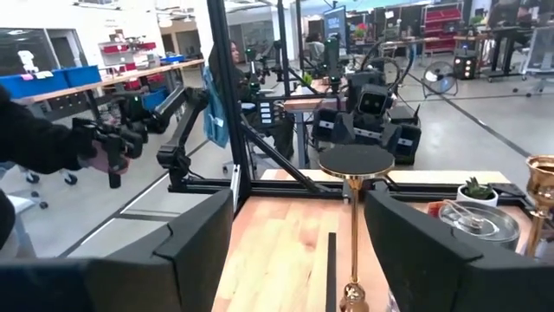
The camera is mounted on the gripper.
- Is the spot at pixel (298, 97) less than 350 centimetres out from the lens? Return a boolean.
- True
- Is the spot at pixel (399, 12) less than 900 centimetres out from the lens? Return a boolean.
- True
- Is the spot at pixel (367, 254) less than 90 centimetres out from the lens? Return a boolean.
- True
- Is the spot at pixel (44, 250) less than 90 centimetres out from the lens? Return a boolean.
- False
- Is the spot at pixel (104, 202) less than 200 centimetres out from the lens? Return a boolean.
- False
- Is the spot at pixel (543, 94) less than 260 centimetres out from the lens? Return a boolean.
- False
